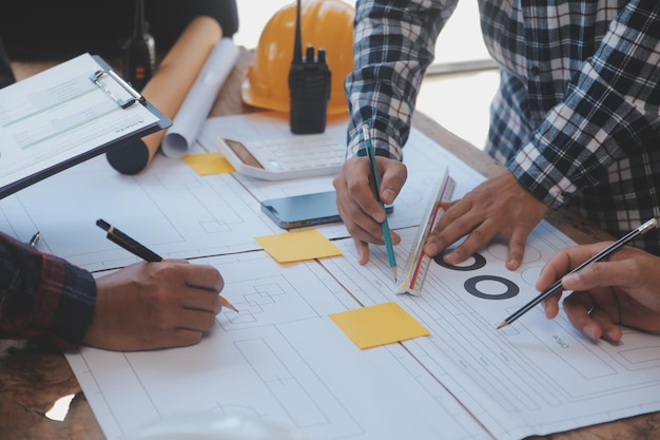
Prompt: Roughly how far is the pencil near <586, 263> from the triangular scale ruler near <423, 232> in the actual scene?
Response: The distance is about 0.23 metres.

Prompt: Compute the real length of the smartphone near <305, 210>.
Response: It's 0.15 metres long.

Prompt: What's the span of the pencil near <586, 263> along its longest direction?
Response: That's around 0.19 metres.

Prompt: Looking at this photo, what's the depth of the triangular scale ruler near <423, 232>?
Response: Roughly 1.44 metres from the viewpoint.

